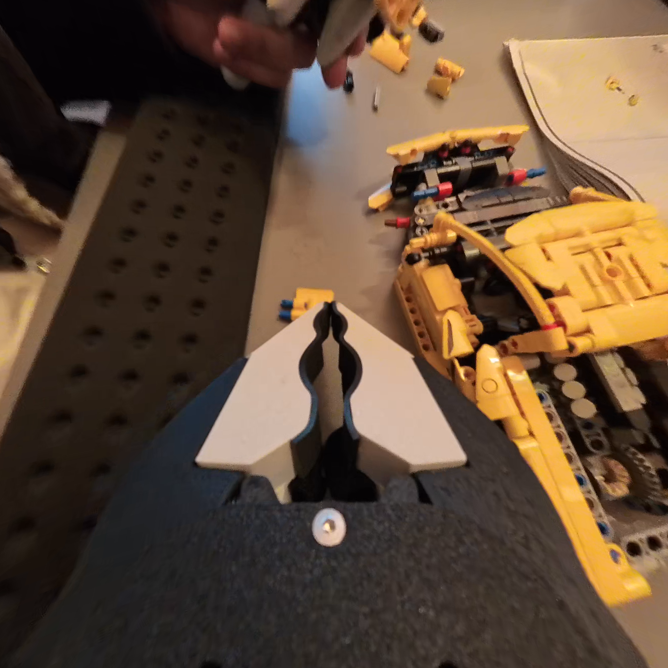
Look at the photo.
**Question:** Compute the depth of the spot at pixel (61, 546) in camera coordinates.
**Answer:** 115 mm

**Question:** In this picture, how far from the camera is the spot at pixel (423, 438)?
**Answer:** 69 mm

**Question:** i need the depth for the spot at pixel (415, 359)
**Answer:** 95 mm

